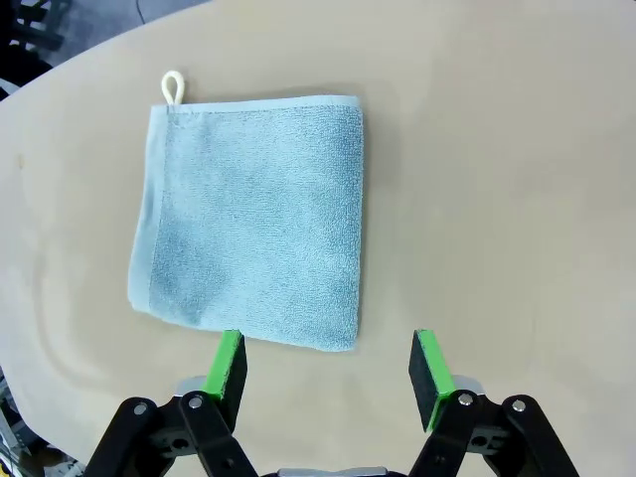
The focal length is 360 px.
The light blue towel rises 3.7 cm from the table.
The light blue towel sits 26.9 cm from the camera.
